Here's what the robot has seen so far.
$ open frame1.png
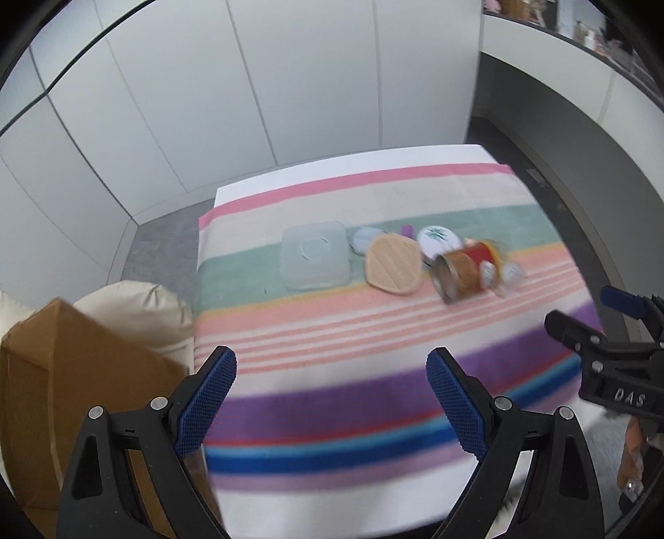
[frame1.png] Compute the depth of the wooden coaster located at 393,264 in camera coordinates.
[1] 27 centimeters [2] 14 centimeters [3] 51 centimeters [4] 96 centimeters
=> [1] 27 centimeters
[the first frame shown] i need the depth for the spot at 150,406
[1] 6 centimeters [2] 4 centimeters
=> [1] 6 centimeters
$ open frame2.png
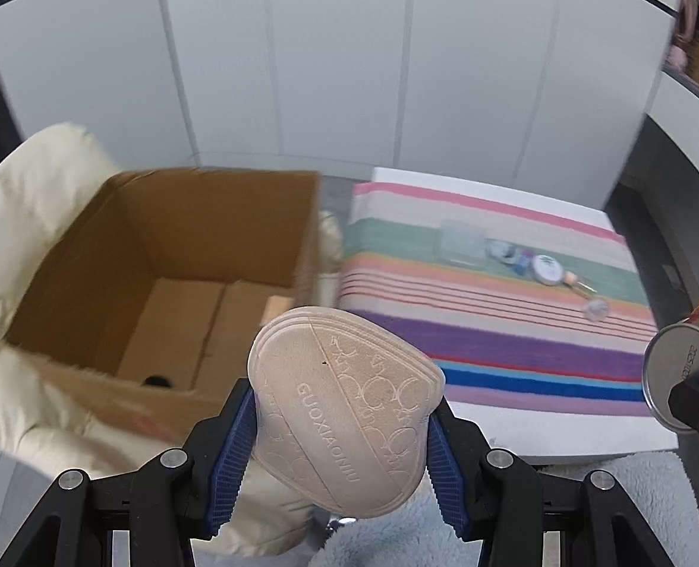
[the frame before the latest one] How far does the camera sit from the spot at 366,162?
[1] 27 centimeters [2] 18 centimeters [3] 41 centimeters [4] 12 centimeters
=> [3] 41 centimeters
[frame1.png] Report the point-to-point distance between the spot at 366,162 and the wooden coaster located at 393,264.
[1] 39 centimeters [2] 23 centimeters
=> [2] 23 centimeters
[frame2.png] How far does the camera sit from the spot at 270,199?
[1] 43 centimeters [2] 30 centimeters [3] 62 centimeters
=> [1] 43 centimeters
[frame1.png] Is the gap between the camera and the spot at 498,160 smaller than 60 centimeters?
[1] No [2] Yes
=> [1] No
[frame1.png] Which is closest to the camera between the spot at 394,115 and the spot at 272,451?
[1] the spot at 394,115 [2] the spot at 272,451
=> [2] the spot at 272,451
